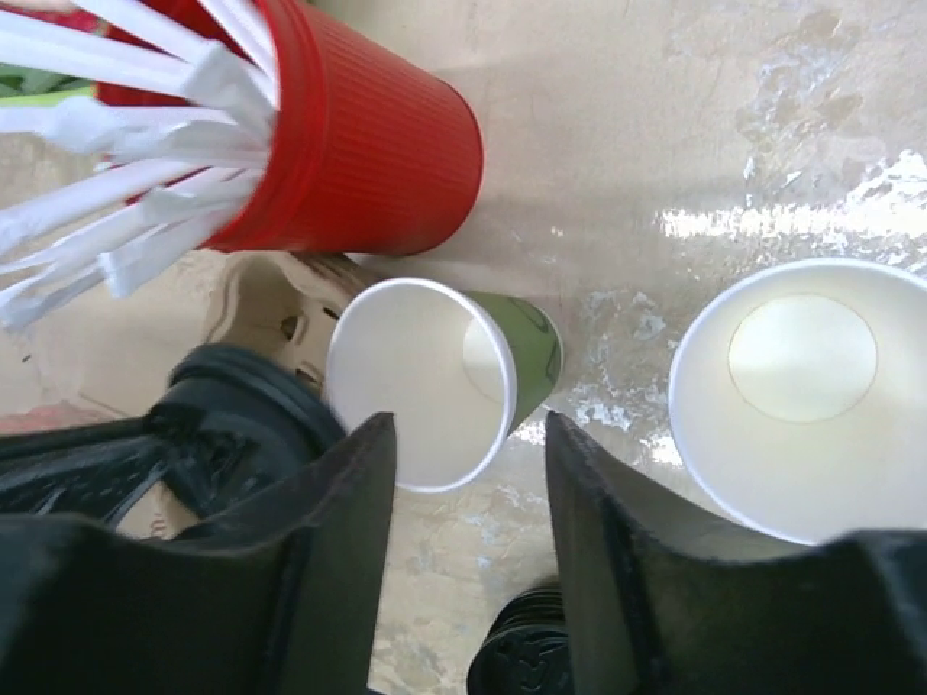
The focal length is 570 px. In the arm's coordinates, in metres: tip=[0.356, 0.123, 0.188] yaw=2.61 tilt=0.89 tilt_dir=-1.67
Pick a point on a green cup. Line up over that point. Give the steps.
Green cup: at (461, 362)
Spot straight below the gripper: (621, 365)
Gap right in the picture ≈ -0.093 m
Gap up in the picture ≈ -0.003 m
Picture right, in the arm's axes = (cos(yaw), sin(yaw)) = (cos(2.61), sin(2.61)) = (-0.862, 0.507)
Picture up, in the arm's axes = (-sin(yaw), cos(yaw)) = (-0.507, -0.862)
Move = gap right × picture right + gap up × picture up = -0.093 × (-0.862, 0.507) + (-0.003) × (-0.507, -0.862) = (0.082, -0.045) m
Target = tip + move = (0.356, 0.123) + (0.082, -0.045) = (0.438, 0.078) m
Distance to move = √(0.082² + (-0.045)²) = 0.094 m
Lined up to begin with (within 0.02 m)? 0.094 ≥ 0.02, so no
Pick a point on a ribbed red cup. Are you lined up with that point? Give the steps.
Ribbed red cup: at (374, 170)
Spot straight below the gripper: (621, 365)
Gap right in the picture ≈ -0.082 m
Gap up in the picture ≈ 0.089 m
Picture right, in the arm's axes = (cos(yaw), sin(yaw)) = (cos(2.61), sin(2.61)) = (-0.862, 0.507)
Picture up, in the arm's axes = (-sin(yaw), cos(yaw)) = (-0.507, -0.862)
Move = gap right × picture right + gap up × picture up = -0.082 × (-0.862, 0.507) + 0.089 × (-0.507, -0.862) = (0.026, -0.118) m
Target = tip + move = (0.356, 0.123) + (0.026, -0.118) = (0.382, 0.005) m
Distance to move = √(0.026² + (-0.118)²) = 0.121 m
Lined up (within 0.02 m)? 0.121 ≥ 0.02, so no
